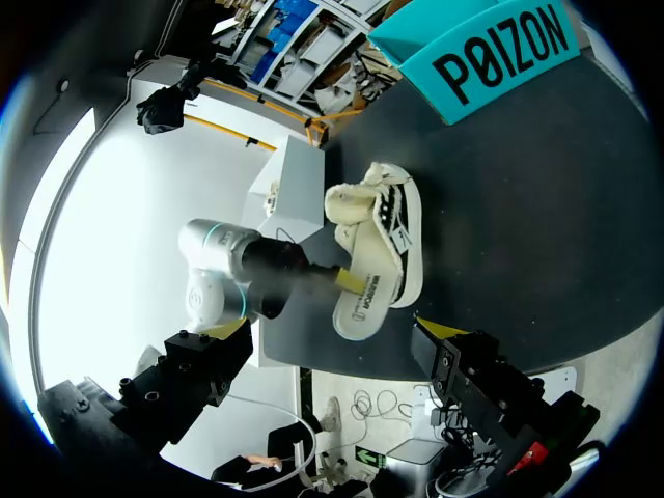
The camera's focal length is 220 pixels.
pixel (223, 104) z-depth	1.67 m
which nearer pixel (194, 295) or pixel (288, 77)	pixel (194, 295)
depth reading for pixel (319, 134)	2.29 m
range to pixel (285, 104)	2.12 m
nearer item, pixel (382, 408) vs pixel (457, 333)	pixel (457, 333)
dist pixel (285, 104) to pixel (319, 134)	0.56 m
